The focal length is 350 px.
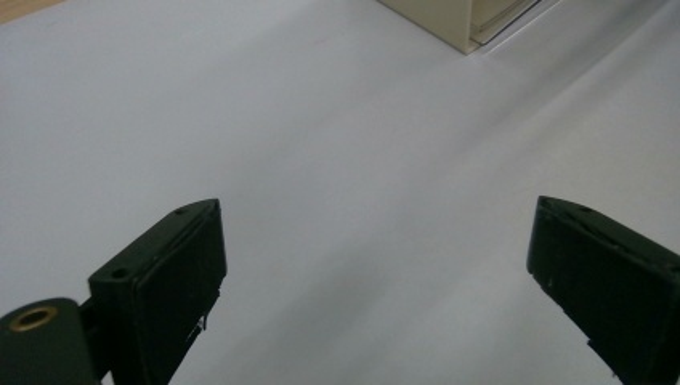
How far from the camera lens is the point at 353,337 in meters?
0.144

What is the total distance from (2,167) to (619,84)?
0.367 m

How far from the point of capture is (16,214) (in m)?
0.178

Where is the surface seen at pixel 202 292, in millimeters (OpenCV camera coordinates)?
(-32, 23, 80)

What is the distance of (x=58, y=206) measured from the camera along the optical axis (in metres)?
0.180

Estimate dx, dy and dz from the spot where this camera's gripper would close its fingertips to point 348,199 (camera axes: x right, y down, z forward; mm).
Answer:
(-5, -4, 64)

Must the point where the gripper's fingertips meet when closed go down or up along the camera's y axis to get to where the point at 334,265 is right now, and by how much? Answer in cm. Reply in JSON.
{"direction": "down", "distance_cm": 2.6}

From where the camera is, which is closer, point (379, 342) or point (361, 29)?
point (379, 342)

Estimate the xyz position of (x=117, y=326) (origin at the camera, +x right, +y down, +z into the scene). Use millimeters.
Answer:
(-39, 23, 60)

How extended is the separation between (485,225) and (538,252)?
0.082m

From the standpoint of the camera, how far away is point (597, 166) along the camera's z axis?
0.604 feet

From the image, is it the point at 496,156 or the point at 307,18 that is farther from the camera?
the point at 307,18

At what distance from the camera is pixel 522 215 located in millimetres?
170

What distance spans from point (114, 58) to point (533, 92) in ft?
0.917

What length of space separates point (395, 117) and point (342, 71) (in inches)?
2.03

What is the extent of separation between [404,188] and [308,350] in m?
0.090

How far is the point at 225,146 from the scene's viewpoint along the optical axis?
19.7 cm

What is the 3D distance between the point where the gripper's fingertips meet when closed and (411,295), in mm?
58

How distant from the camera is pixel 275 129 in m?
0.203

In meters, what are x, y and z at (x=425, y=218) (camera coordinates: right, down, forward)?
(0.042, 0.013, 0.171)

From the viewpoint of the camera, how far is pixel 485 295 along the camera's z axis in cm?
15.1

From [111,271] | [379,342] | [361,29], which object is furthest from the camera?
[361,29]

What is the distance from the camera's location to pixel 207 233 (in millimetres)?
82

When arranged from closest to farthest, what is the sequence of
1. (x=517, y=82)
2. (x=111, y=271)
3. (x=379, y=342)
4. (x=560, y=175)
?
(x=111, y=271)
(x=379, y=342)
(x=560, y=175)
(x=517, y=82)

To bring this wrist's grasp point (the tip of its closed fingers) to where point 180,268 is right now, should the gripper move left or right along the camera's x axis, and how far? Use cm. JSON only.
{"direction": "left", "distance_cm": 4.2}

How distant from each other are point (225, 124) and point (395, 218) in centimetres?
11.4

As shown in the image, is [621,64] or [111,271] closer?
[111,271]
